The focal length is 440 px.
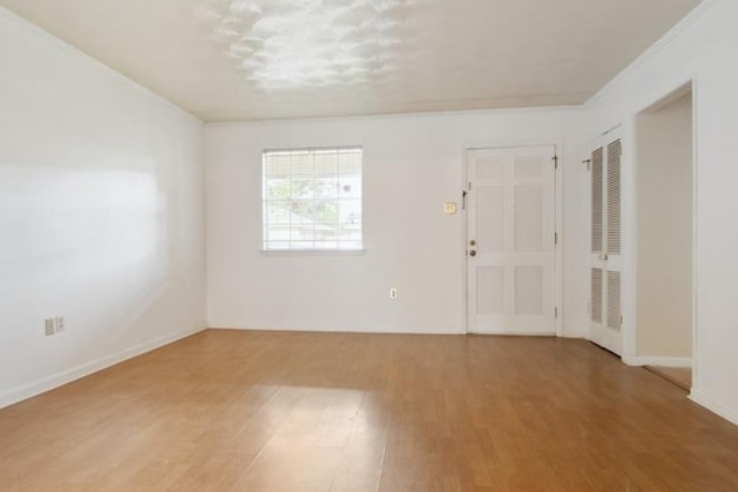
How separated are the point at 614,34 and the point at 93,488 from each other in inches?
170

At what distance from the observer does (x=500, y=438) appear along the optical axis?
2.51 metres

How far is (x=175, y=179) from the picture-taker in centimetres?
495

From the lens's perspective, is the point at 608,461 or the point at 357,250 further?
the point at 357,250

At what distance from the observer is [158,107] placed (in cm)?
456

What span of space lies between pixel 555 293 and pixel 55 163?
511cm

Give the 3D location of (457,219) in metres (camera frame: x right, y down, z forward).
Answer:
(1.05, -0.33, 5.28)

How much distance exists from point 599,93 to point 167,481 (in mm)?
5020

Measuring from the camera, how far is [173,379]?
348 cm

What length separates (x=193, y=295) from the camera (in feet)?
17.5

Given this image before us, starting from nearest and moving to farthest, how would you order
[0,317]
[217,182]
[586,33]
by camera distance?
[0,317] → [586,33] → [217,182]

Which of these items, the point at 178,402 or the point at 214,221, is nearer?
the point at 178,402

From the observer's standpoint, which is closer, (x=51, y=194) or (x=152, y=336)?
(x=51, y=194)

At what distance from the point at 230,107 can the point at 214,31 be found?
1885 mm

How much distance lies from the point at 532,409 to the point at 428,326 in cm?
239

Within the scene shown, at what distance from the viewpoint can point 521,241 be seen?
17.1 ft

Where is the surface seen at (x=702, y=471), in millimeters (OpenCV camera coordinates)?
(1606, 1085, 2218)

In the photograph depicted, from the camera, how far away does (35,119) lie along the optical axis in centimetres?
305

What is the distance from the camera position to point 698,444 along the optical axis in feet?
8.19

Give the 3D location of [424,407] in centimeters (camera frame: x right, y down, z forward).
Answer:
(37, 108, 296)

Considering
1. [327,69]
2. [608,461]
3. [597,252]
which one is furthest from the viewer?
[597,252]

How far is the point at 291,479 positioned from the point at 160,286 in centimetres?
328

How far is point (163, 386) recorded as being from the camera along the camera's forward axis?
3.32m
